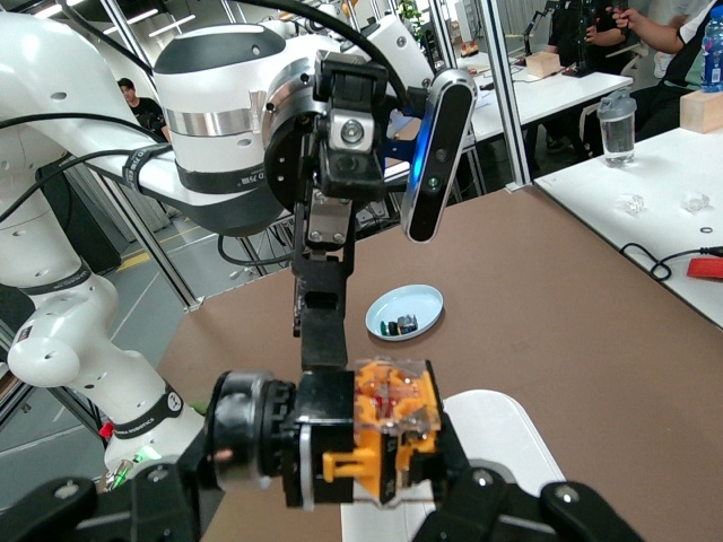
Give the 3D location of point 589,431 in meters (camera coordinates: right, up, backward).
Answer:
(0.322, -0.228, -0.622)

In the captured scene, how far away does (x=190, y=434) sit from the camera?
853 mm

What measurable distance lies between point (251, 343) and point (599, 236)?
2.897 feet

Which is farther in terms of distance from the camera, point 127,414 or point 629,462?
point 127,414

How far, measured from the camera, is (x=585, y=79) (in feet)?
6.850

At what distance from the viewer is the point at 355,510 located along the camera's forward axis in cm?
48.4

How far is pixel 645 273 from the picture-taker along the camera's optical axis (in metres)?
0.843

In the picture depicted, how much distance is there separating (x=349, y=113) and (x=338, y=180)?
0.035 metres

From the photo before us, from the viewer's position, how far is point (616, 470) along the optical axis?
0.566 meters

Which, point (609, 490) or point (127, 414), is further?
point (127, 414)

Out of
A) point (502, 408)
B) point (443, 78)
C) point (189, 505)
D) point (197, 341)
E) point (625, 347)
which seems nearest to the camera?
point (189, 505)

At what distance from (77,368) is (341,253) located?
0.589 m

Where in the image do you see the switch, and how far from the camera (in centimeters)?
[391, 435], 11.7 centimeters

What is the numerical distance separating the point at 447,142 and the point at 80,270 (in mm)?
704

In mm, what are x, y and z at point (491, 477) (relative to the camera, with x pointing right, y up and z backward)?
(33, -52, -111)

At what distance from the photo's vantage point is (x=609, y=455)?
585 mm

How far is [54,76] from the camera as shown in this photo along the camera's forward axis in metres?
0.428

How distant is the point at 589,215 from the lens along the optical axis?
42.47 inches
